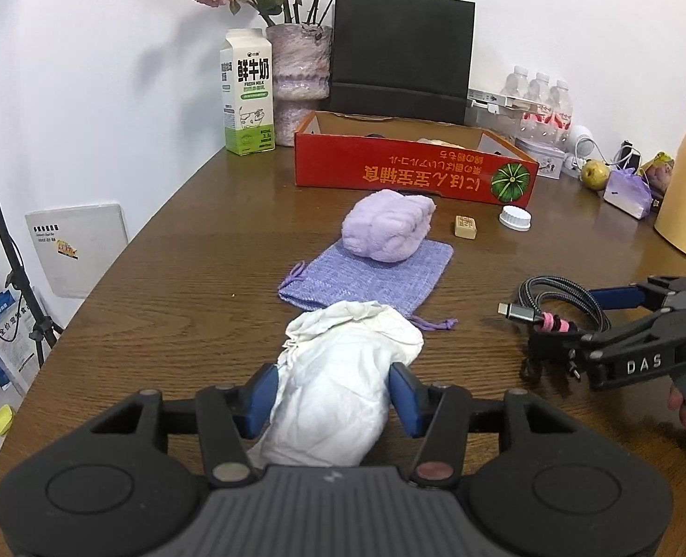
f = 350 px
Let me know the depth of the white cloth pouch at (337, 385). [mm] Answer: 130
Let me know the depth of the white lid at (515, 218). [mm] Answer: 370
Let me know the depth of the flat purple drawstring bag at (374, 274). [mm] Answer: 264
Let me know the depth of the red cardboard box at (411, 166). [mm] Answer: 410
Let me know the depth of the small tan block at (466, 227). [mm] Answer: 338
Let me know the depth of the vase at (297, 78). [mm] Answer: 531
